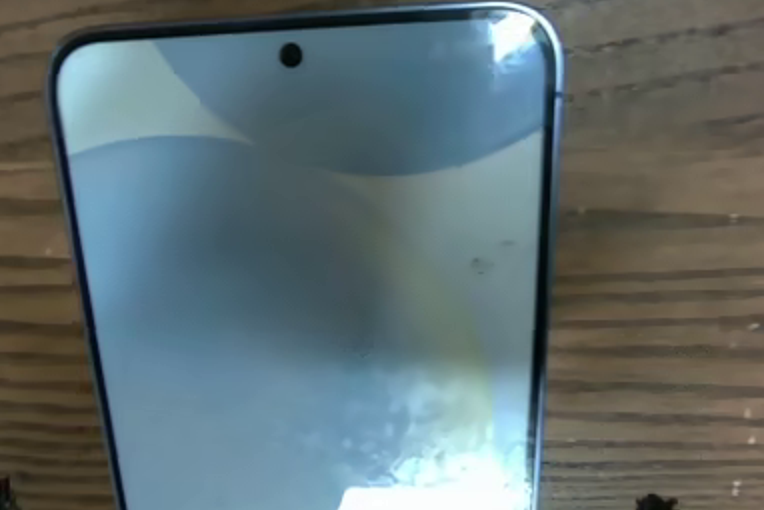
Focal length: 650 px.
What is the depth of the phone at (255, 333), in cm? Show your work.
Actual size ≈ 7.6 cm
Endpoints: (86, 333), (546, 333)
Size in the image = 546 - 86 = 460 px
Distance from the camera = focal length * actual size / size in the image = 650 * 7.6 / 460 = 10.7 cm
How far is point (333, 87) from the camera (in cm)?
9.3
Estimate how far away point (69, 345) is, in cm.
12.0
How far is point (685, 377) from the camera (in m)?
0.113
